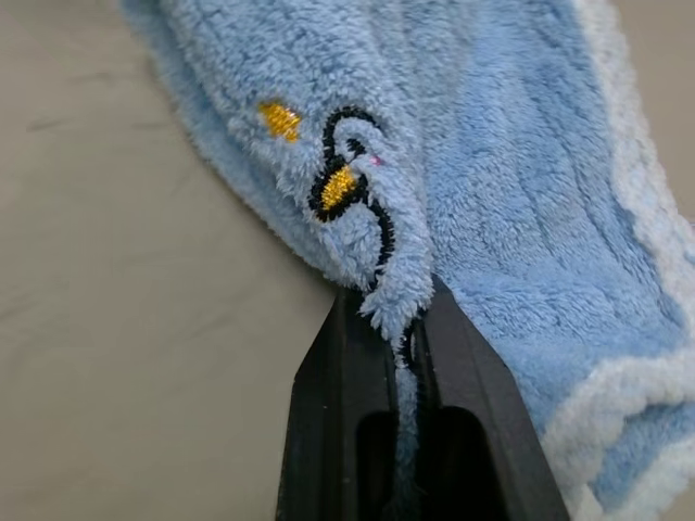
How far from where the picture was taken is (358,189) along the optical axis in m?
0.077

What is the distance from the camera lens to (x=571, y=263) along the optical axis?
104mm

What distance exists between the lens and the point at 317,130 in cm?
7.9

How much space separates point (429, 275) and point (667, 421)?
0.055 metres

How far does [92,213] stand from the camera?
0.089 metres

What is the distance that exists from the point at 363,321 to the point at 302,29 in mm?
54

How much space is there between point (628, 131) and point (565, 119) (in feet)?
0.080

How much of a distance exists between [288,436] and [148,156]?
0.223ft

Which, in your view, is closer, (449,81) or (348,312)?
(348,312)

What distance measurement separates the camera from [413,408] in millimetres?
69

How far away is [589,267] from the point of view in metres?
0.104

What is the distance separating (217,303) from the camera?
3.58 inches

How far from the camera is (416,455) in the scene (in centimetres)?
6.9

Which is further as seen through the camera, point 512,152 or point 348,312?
point 512,152

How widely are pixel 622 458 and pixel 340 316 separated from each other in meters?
0.059

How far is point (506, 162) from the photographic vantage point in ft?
0.351

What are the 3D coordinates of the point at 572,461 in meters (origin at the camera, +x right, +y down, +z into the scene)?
(0.040, 0.035, 0.073)

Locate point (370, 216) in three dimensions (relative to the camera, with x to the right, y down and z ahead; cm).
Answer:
(0.5, -0.8, 7.6)

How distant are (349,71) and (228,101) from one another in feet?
0.076

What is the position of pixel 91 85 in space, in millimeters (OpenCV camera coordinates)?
(-56, -39, 94)

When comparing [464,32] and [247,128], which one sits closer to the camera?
[247,128]
